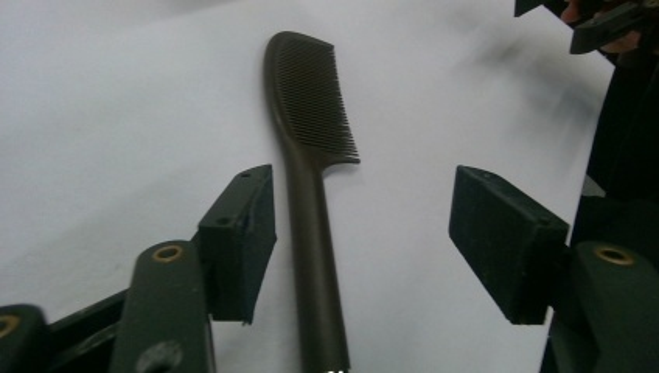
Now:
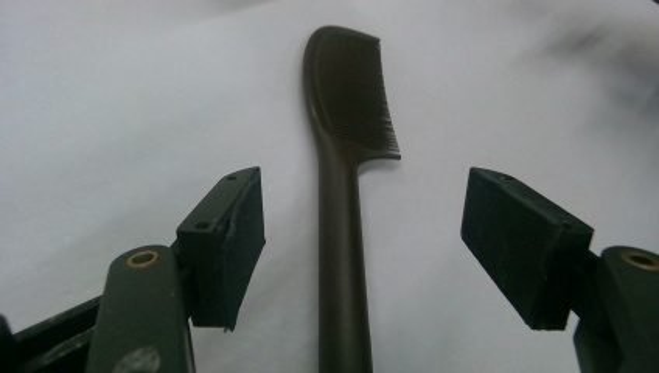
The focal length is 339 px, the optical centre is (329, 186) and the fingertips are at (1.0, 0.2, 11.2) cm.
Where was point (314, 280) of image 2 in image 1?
[289, 281]
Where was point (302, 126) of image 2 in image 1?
[266, 132]
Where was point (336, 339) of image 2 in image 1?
[316, 333]
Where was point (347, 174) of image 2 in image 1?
[314, 180]
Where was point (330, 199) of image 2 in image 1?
[300, 204]
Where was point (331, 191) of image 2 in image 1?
[300, 197]
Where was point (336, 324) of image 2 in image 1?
[314, 320]
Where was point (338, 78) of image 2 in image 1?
[298, 85]
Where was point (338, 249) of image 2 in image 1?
[311, 252]
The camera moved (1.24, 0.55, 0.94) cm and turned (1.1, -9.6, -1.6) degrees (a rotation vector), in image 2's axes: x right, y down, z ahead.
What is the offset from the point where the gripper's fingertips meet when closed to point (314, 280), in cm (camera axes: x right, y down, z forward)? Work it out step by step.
Match in image 1: (289, 281)
Lens distortion: small
With the camera's turn undone = (289, 281) rotated by (-1.1, 9.6, 1.6) degrees = (343, 287)
Disparity in x = 343 − 314 = 29 px
Pixels from centre = 343 − 329 = 14 px
Depth = (focal length × move right − pixels from centre × move ahead) ÷ disparity = (339 × 1.24 − 14 × 0.94) ÷ 29 = (420.36 − 13.16) ÷ 29 = 407.2 ÷ 29 = 14.0 cm
Right of the camera = (x − centre x) × depth ÷ focal length = (314 − 329) × 14.0 ÷ 339 = -0.6 cm
Down from the camera = (y − centre y) × depth ÷ focal length = (280 − 186) × 14.0 ÷ 339 = 3.9 cm
From the fingertips = (right, down, depth) − fingertips = (-0.6, 3.9, 14.0) − (1.0, 0.2, 11.2) = (-1.6, 3.7, 2.8) cm
Between the fingers? no
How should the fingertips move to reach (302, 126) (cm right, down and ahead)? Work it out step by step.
Match in image 1: (266, 132)
Lens distortion: small
With the camera's turn undone = (266, 132) rotated by (-1.1, 9.6, 1.6) degrees = (325, 139)
Disparity in x = 325 − 302 = 23 px
Pixels from centre = 325 − 329 = -4 px
Depth = (focal length × move right − pixels from centre × move ahead) ÷ disparity = (339 × 1.24 − (-4) × 0.94) ÷ 23 = (420.36 − (-3.76)) ÷ 23 = 424.12 ÷ 23 = 18.4 cm
Right of the camera = (x − centre x) × depth ÷ focal length = (302 − 329) × 18.4 ÷ 339 = -1.5 cm
Down from the camera = (y − centre y) × depth ÷ focal length = (126 − 186) × 18.4 ÷ 339 = -3.3 cm
From the fingertips = (right, down, depth) − fingertips = (-1.5, -3.3, 18.4) − (1.0, 0.2, 11.2) = (-2.5, -3.5, 7.2) cm
Between the fingers? no
